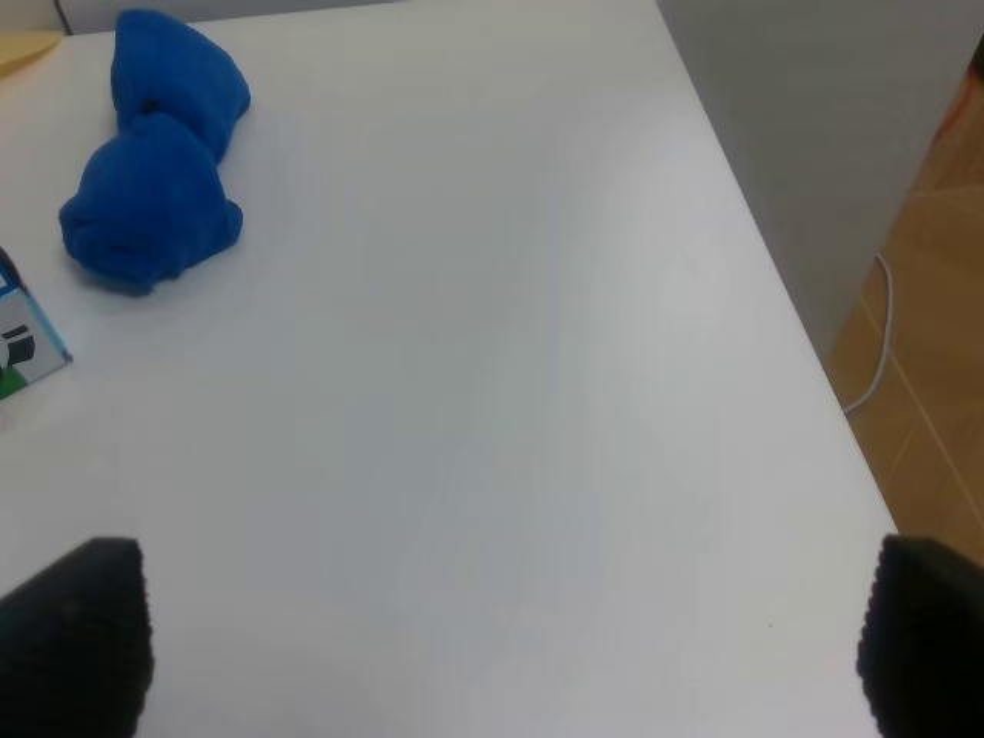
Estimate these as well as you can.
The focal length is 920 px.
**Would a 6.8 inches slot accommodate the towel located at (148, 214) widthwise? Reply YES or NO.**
YES

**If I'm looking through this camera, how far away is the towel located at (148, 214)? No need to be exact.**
45 centimetres

